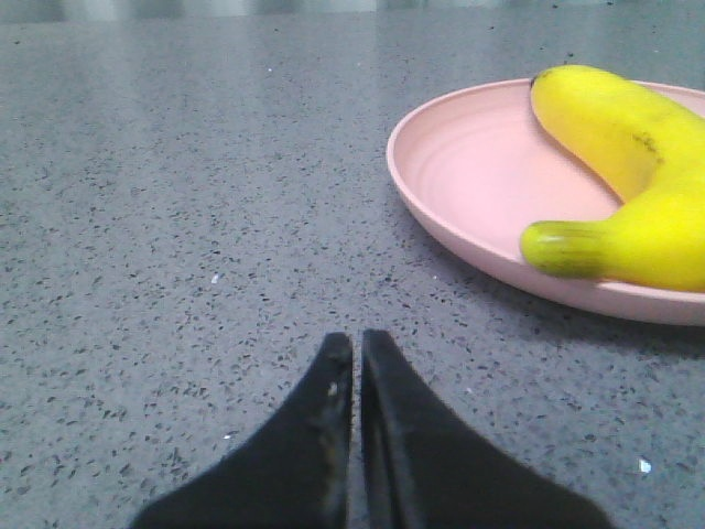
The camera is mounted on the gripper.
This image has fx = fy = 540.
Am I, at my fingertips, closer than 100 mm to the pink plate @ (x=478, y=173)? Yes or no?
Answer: No
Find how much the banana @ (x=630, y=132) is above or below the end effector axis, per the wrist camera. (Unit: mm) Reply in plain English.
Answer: Around 34 mm up, I think.
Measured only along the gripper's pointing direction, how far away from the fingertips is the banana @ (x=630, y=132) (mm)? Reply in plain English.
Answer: Looks like 135 mm.
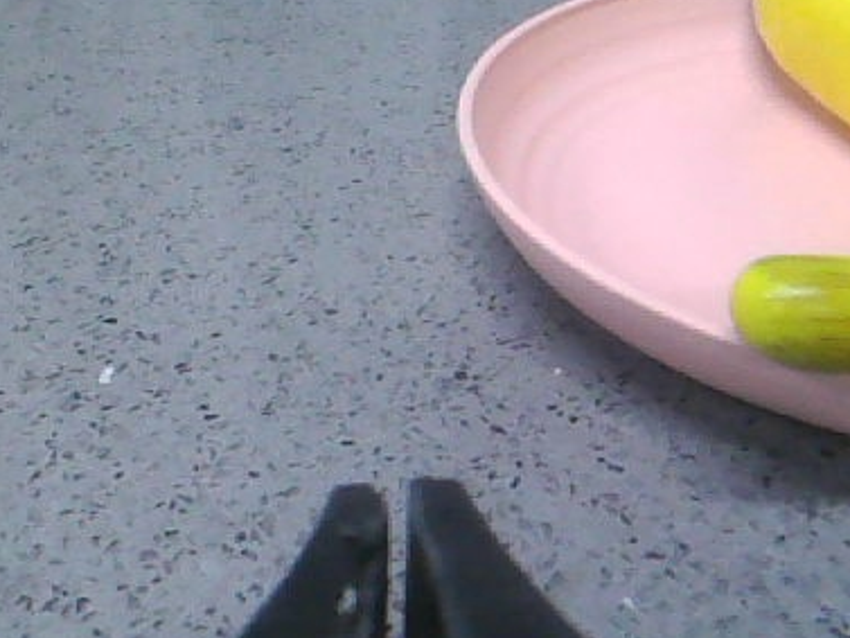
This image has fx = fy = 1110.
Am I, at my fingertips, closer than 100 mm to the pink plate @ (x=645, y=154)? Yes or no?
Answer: No
